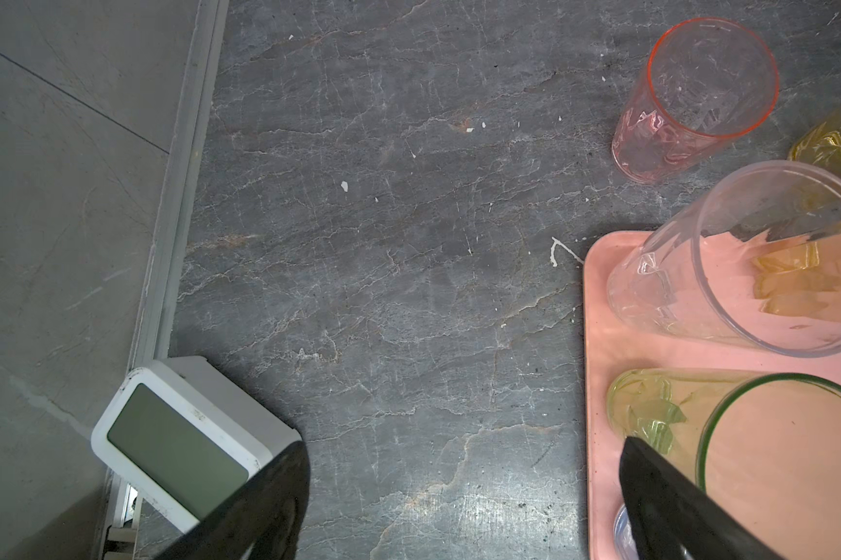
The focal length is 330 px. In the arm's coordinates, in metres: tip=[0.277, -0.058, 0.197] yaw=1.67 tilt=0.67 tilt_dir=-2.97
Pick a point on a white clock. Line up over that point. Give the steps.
White clock: pixel (177, 448)
Where the gripper would land: (475, 389)
Error right in the image ≈ -0.216 m
Error up in the image ≈ -0.035 m
Image right, in the arm's axes = (cos(yaw), sin(yaw)) = (cos(1.67), sin(1.67)) = (-0.099, 0.995)
Image up, in the arm's axes = (-sin(yaw), cos(yaw)) = (-0.995, -0.099)
Move = error right × image right + error up × image up = -0.216 × (-0.099, 0.995) + (-0.035) × (-0.995, -0.099) = (0.056, -0.211) m
Goal = tip + move = (0.277, -0.058) + (0.056, -0.211) = (0.333, -0.269) m
Length of the move = √(0.056² + (-0.211)²) = 0.218 m
Lined up already (within 0.02 m)? 0.218 ≥ 0.02, so no
